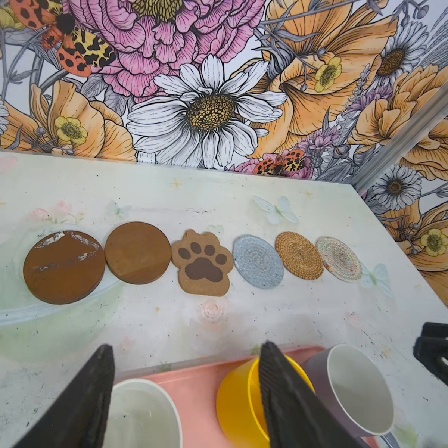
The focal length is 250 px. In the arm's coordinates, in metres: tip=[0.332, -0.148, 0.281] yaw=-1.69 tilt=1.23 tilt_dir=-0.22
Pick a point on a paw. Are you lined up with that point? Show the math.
Paw: pixel (203, 263)
Spot straight below the gripper: (120, 434)
Offset right in the image ≈ 0.107 m
Offset up in the image ≈ 0.220 m
Image right, in the arm's axes = (cos(yaw), sin(yaw)) = (cos(-1.69), sin(-1.69)) = (-0.119, -0.993)
Image up, in the arm's axes = (-sin(yaw), cos(yaw)) = (0.993, -0.119)
Move = offset right × image right + offset up × image up = 0.107 × (-0.119, -0.993) + 0.220 × (0.993, -0.119) = (0.206, -0.132) m
Target = tip + move = (0.332, -0.148) + (0.206, -0.132) = (0.538, -0.280) m
Distance to move = √(0.206² + (-0.132)²) = 0.245 m
Lined up (within 0.02 m)? 0.245 ≥ 0.02, so no
